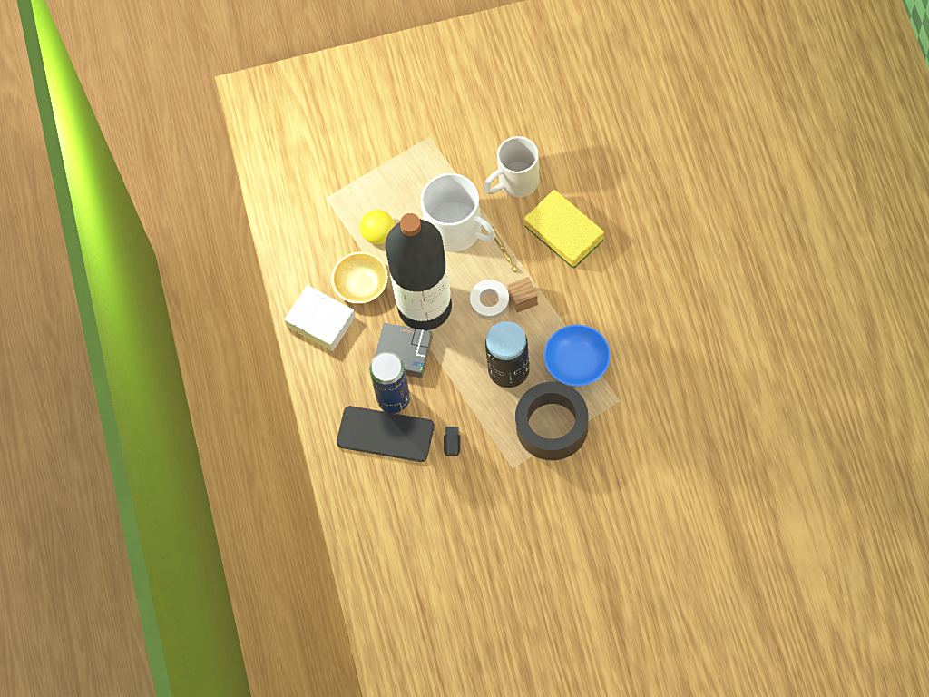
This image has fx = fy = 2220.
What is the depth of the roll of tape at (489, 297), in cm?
371.9
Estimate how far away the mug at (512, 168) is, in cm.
363.6
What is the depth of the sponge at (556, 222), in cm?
369.0
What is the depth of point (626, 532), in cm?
341.8
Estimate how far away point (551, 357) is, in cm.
352.1
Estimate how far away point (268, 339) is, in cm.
425.0
